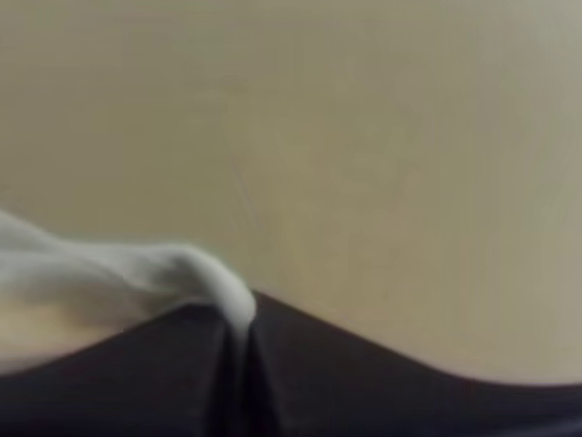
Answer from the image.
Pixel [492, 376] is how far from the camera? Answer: 22.8 centimeters
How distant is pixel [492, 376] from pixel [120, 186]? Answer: 20.8 centimeters
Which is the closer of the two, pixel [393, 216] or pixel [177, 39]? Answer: pixel [393, 216]
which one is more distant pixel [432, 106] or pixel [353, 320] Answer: pixel [432, 106]
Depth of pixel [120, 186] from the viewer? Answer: 27.3 centimeters
